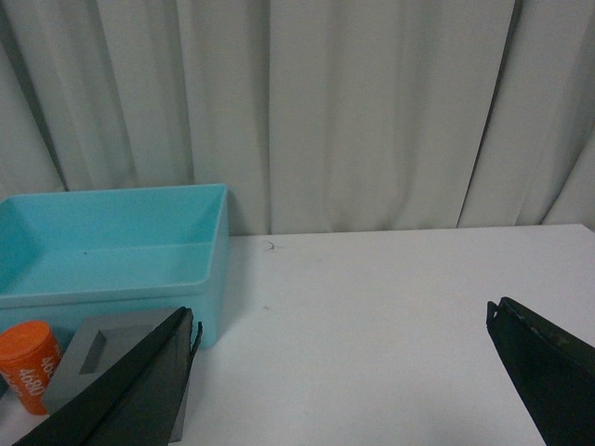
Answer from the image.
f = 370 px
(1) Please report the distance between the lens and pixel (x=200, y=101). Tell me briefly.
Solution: Approximately 48.6 centimetres.
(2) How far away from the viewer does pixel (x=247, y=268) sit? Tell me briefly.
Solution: The depth is 54.9 centimetres.
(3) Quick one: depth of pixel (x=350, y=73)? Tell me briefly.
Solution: Estimated at 48.9 centimetres.
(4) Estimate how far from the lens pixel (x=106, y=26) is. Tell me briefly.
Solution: The camera is 43.6 centimetres from pixel (x=106, y=26).
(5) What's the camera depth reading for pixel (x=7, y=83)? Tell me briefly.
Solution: Close to 47.4 centimetres.
